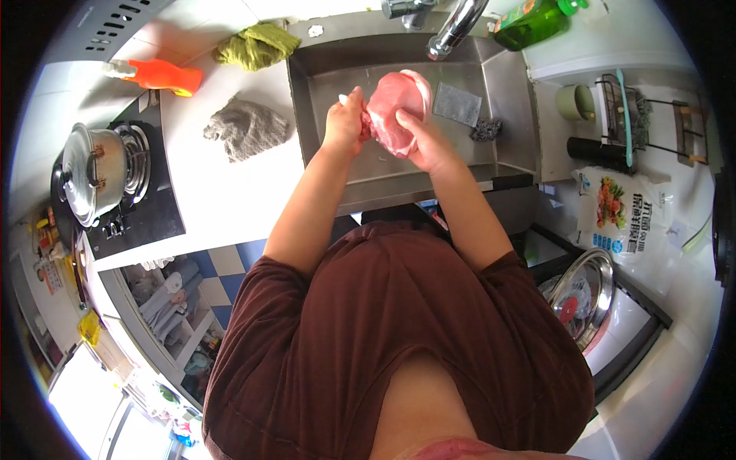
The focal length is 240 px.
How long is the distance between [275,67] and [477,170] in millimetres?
700

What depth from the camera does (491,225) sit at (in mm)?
341

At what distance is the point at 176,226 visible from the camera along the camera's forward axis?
0.46m

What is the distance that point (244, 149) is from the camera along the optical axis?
40.0 centimetres

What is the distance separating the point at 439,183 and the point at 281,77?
366mm

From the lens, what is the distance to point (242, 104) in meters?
0.37

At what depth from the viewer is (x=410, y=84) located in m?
0.29

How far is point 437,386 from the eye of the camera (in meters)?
0.16

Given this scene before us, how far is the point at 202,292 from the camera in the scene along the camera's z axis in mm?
1309

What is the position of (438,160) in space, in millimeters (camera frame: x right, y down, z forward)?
(108, -103, 347)

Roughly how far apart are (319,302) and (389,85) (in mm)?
308

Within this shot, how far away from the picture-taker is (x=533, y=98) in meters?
0.43

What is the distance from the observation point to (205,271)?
1.26 meters

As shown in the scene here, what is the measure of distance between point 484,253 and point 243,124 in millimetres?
488

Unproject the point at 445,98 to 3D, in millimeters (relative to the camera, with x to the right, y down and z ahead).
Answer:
(220, -373, 585)

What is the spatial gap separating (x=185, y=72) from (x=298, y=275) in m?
0.52

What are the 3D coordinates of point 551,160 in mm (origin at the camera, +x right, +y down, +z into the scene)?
(485, -177, 473)
